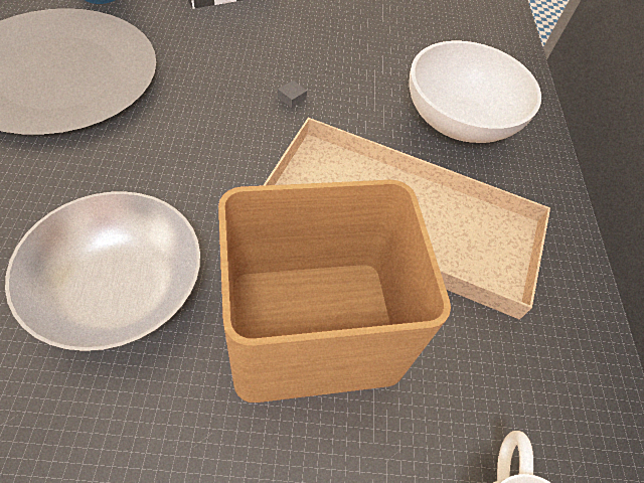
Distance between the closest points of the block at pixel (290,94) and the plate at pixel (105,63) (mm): 164
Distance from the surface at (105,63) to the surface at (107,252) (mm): 306
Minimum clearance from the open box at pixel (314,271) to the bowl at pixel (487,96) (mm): 196
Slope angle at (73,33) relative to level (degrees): 16
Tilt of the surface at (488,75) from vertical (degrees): 35
